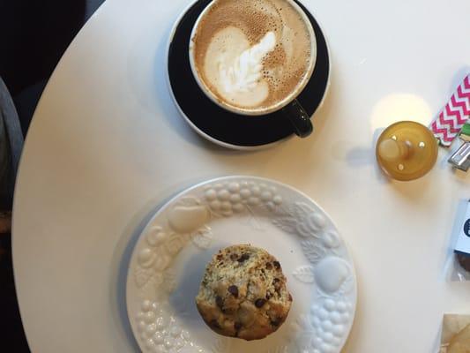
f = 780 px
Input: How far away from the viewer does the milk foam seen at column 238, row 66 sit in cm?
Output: 57.6 cm
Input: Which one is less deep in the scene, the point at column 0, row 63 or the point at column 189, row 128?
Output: The point at column 189, row 128
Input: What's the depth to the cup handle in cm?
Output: 57.0 cm
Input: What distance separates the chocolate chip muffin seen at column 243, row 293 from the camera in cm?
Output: 56.6 cm
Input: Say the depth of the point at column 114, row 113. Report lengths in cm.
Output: 58.9 cm
